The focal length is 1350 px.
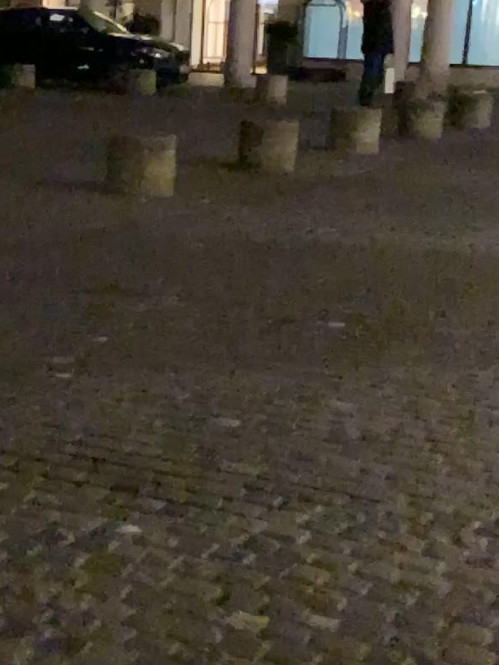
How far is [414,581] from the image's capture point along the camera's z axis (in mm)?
3119

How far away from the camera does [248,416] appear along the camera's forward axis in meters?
4.31

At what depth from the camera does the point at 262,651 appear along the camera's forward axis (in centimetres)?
271

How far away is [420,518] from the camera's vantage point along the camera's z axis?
3.53 m

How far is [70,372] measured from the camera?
4.70 m

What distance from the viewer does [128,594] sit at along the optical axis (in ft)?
9.64
